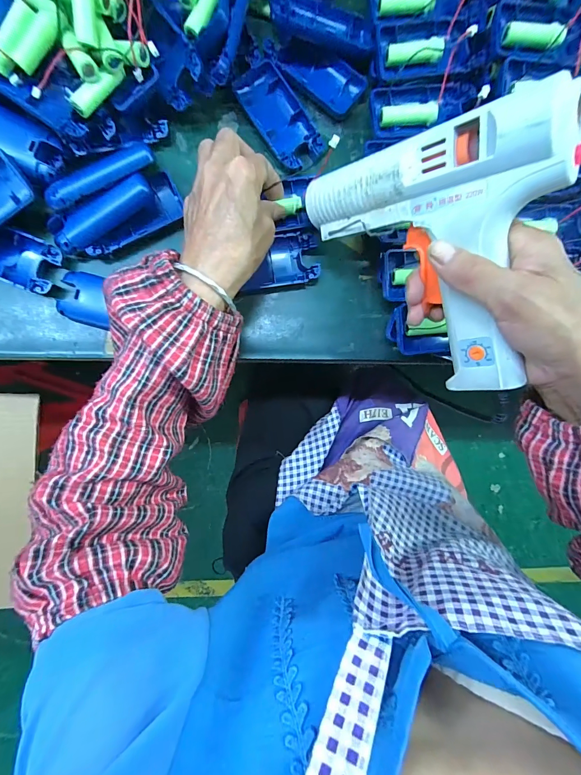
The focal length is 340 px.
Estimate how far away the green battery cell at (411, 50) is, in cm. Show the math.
Endpoints: (386, 54), (444, 48)
Actual size: about 5.0 cm
Size in the image = sqrt((444 - 386)^2 + (54 - 48)^2) = 58 px
Distance = focal length * actual size / size in the image = 340 * 5.0 / 58 = 29.3 cm
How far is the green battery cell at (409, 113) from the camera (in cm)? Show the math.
Endpoints: (379, 116), (438, 113)
Actual size: about 5.1 cm
Size in the image = sqrt((438 - 379)^2 + (116 - 113)^2) = 59 px
Distance = focal length * actual size / size in the image = 340 * 5.1 / 59 = 29.4 cm
